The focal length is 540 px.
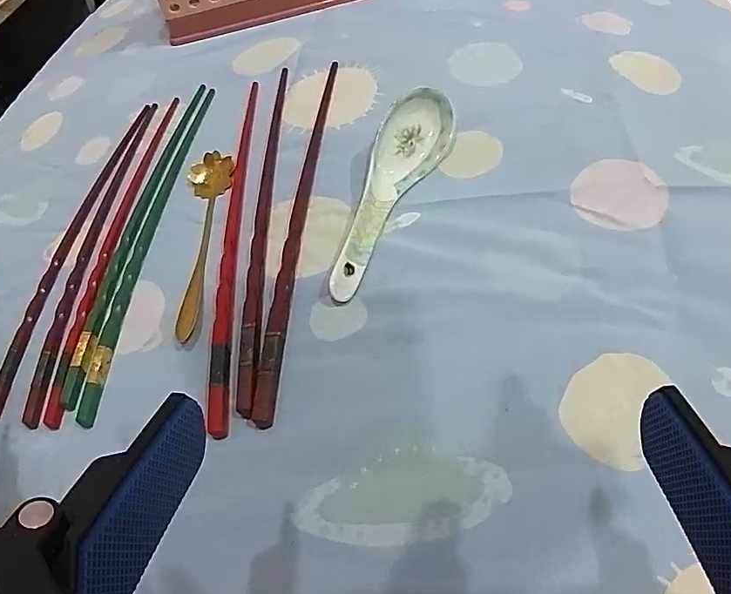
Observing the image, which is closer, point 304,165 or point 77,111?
point 304,165

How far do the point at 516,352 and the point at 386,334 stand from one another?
0.172 feet

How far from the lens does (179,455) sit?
0.10 metres

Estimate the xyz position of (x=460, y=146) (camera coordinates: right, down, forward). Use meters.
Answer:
(0.049, -0.077, 0.268)

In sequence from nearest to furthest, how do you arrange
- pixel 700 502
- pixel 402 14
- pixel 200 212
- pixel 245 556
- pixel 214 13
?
pixel 700 502
pixel 245 556
pixel 200 212
pixel 402 14
pixel 214 13

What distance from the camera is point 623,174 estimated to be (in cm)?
23.7

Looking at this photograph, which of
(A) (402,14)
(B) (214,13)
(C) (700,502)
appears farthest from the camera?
(B) (214,13)

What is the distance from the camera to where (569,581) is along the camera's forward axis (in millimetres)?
151

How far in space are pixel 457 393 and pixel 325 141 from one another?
165 mm

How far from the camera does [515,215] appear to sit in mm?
237

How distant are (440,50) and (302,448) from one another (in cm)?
26.1

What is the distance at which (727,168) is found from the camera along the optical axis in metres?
0.23

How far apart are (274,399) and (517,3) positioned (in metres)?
0.33

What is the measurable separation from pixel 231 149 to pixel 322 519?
21.7cm

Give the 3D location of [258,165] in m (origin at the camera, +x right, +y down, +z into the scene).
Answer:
(-0.061, -0.073, 0.292)

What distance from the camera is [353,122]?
0.978 ft

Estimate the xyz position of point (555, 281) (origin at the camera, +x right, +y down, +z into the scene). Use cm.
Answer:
(7.9, -0.6, 21.5)

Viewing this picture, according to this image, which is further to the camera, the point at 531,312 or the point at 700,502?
the point at 531,312

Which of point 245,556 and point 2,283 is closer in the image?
point 245,556

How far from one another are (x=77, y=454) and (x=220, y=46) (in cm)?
32.1

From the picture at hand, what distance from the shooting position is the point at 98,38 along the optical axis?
1.538 feet

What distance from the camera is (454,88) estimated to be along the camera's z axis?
11.68 inches

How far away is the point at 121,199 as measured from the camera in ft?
1.00
